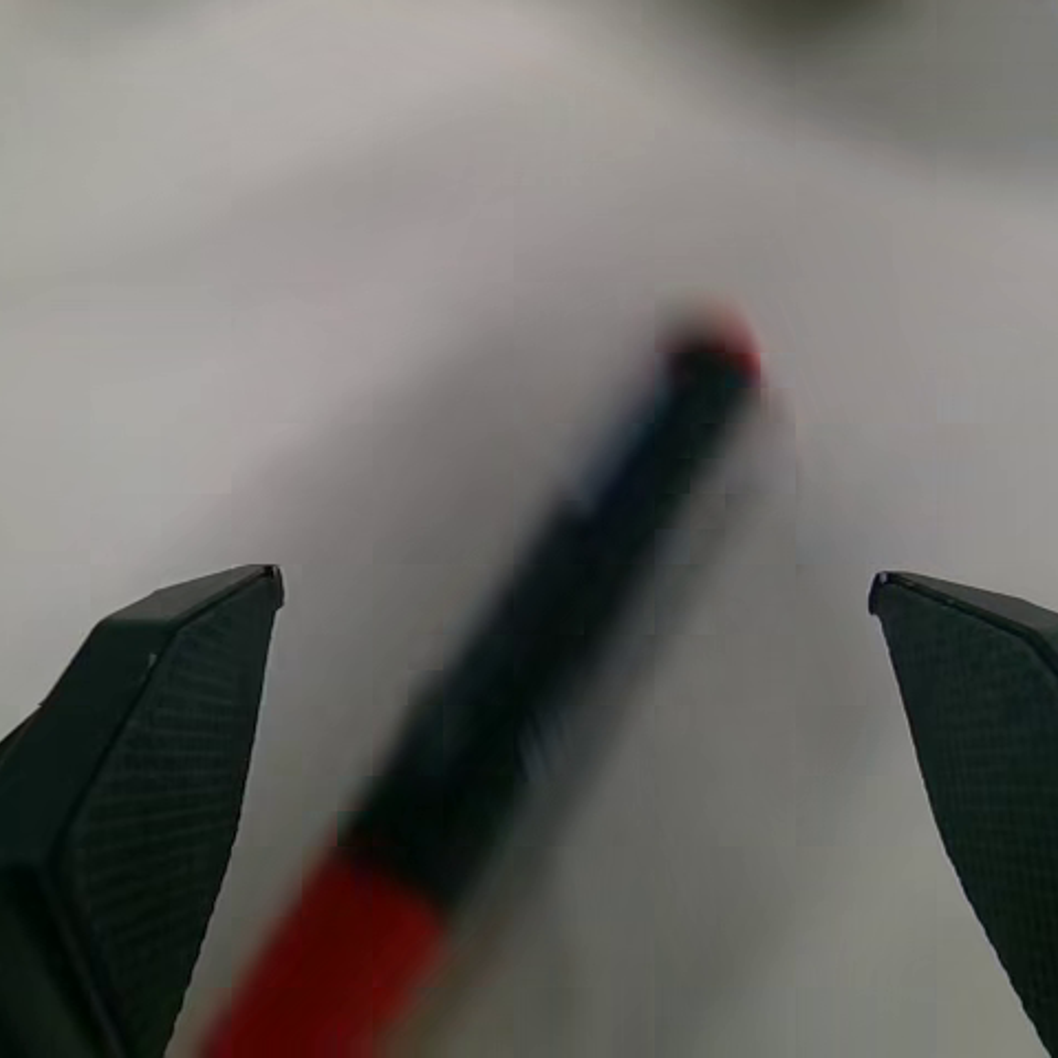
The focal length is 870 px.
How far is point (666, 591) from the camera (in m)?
0.129
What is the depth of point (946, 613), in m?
0.085
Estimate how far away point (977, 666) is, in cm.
8.0
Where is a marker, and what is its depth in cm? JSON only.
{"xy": [344, 964], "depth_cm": 10.1}
